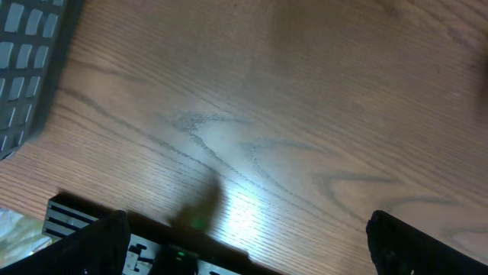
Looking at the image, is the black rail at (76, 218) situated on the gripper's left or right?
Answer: left
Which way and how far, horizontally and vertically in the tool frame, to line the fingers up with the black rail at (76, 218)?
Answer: left: 24.4 cm and down: 18.7 cm
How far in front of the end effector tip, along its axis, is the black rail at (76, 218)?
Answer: 19.6 cm
